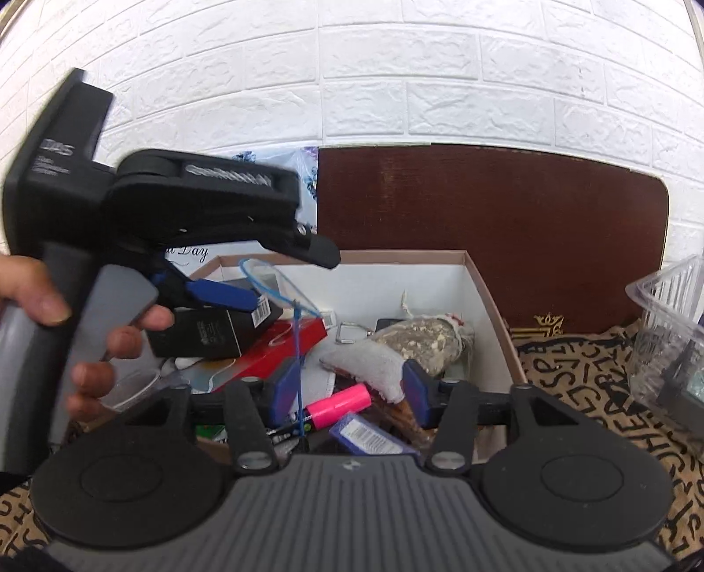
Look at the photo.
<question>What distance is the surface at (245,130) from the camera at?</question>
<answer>In this image, the depth of the surface at (245,130) is roughly 14.5 inches.</answer>
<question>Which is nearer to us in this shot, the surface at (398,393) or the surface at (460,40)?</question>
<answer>Of the surface at (398,393) and the surface at (460,40), the lower depth value goes to the surface at (398,393).</answer>
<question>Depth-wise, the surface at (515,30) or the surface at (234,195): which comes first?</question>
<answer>In the depth comparison of the surface at (515,30) and the surface at (234,195), the closer one is the surface at (234,195).</answer>
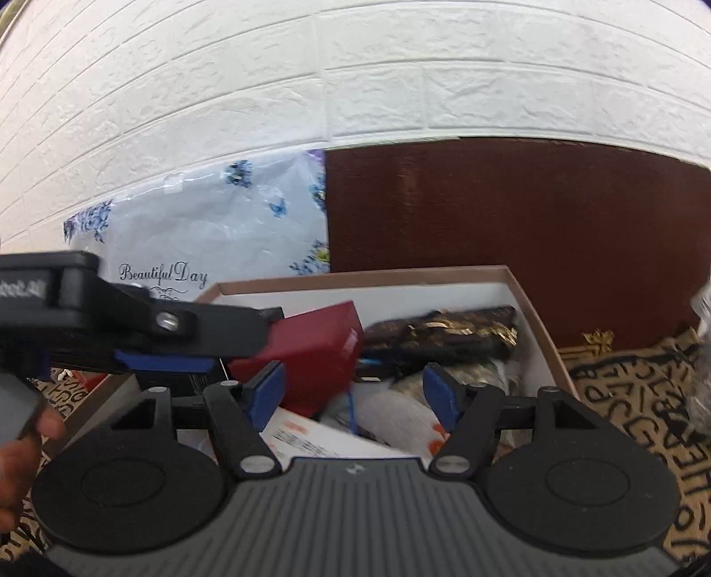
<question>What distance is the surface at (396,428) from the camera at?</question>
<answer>In this image, the depth of the surface at (396,428) is roughly 7.0 inches.</answer>
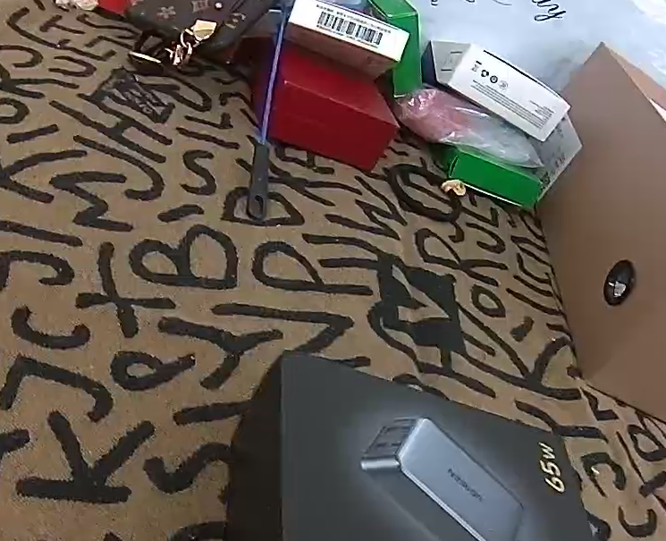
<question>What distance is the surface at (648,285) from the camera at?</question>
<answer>In this image, the depth of the surface at (648,285) is roughly 12.1 inches.</answer>
